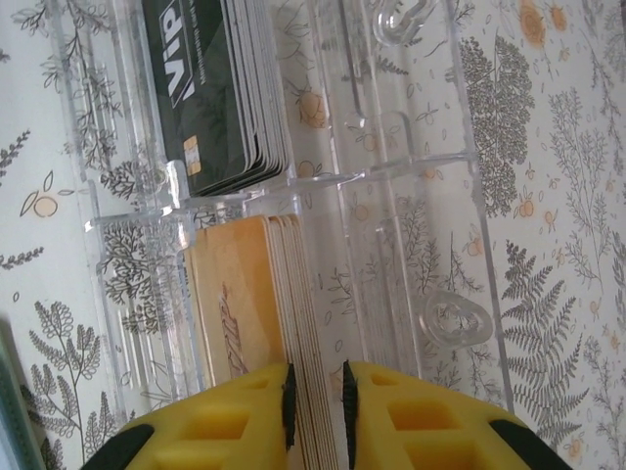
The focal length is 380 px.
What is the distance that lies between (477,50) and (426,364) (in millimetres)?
209

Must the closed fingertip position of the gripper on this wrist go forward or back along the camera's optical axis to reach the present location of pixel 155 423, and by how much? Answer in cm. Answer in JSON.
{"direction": "back", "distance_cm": 2.8}

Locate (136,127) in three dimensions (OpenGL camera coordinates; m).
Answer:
(-0.074, 0.044, -0.155)

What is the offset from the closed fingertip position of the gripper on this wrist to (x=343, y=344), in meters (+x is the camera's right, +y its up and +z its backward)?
(0.013, -0.020, -0.103)

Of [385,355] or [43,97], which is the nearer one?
[43,97]

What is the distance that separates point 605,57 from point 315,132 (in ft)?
1.033

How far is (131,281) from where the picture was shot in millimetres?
152

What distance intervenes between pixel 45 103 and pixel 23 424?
0.116 meters

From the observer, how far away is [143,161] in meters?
0.156

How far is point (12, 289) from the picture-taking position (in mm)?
134

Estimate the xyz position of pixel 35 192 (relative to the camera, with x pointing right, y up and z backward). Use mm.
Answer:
(-103, 16, -139)

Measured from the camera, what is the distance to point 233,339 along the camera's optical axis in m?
0.115

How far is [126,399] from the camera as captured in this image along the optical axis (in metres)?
0.148

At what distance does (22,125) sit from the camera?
5.45 inches

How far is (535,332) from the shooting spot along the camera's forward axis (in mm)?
268

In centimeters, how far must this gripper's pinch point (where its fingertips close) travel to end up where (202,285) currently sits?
5.3

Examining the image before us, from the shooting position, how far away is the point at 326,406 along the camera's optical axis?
4.03 inches

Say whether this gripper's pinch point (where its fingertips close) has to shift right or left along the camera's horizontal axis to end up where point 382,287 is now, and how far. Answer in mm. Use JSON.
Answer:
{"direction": "right", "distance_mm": 35}

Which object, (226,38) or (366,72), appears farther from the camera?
(366,72)

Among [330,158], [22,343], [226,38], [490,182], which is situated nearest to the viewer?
[226,38]

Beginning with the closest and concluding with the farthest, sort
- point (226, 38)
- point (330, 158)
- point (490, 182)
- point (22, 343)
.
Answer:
1. point (226, 38)
2. point (22, 343)
3. point (330, 158)
4. point (490, 182)

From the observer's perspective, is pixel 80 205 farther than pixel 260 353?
Yes

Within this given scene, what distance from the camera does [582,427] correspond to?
0.288 meters

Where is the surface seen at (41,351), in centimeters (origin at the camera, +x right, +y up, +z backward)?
(-10.0, -4.2, -13.7)

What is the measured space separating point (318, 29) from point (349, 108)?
4.3 centimetres

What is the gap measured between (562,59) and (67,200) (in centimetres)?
36.0

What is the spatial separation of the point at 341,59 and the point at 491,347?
19.9 centimetres
